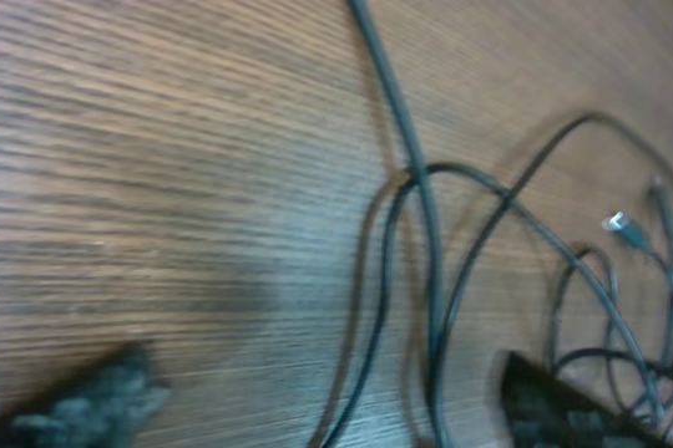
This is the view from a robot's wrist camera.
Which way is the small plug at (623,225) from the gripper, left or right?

I'm going with right.

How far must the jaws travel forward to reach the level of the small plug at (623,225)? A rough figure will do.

Still 6 in.

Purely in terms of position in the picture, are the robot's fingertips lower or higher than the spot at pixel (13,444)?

In the picture, the robot's fingertips appear higher than the spot at pixel (13,444).

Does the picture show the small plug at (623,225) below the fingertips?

No.

